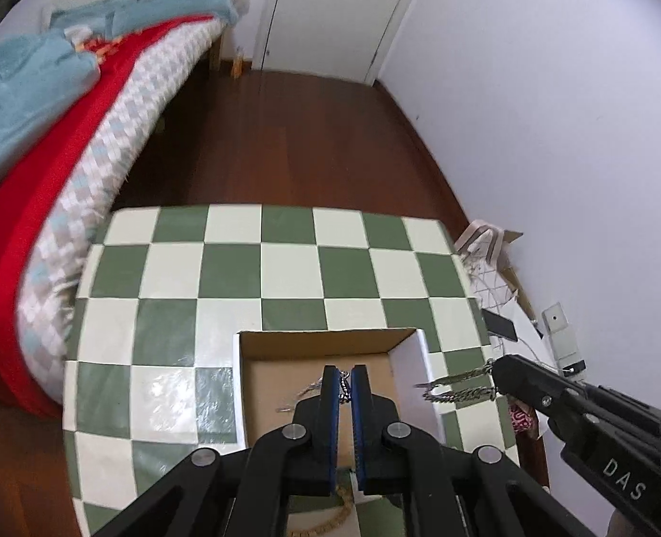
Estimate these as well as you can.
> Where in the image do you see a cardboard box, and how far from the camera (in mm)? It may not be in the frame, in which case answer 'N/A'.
423,354, 258 millimetres
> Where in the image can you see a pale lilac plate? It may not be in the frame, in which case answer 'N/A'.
N/A
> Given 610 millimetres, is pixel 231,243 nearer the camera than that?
yes
